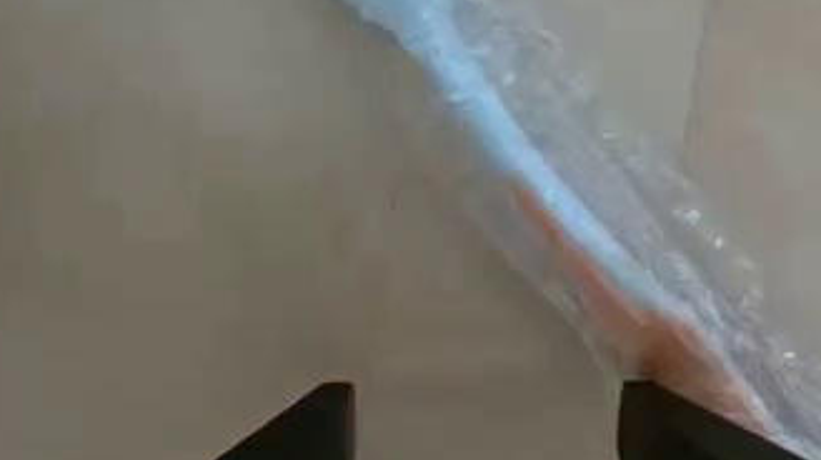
- left or right the wrapped orange-handled toothbrush at <604, 273>: right
- the wrapped orange-handled toothbrush at <604, 273> depth (millimeters): 119
